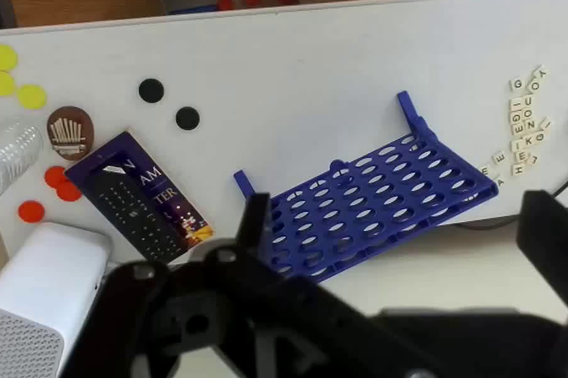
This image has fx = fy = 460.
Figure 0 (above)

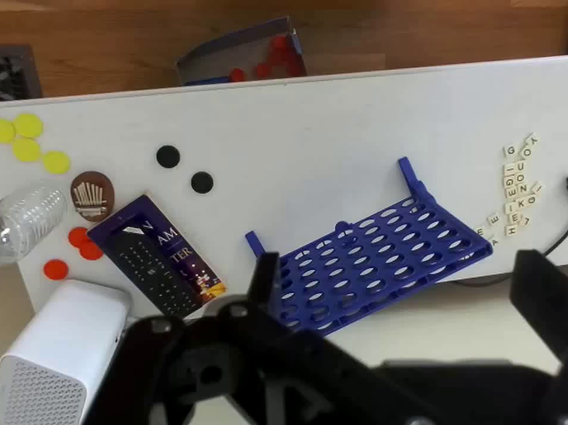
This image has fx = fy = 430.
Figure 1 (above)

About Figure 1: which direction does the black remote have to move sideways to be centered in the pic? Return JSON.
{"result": "right"}

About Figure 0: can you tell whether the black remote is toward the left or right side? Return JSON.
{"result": "left"}

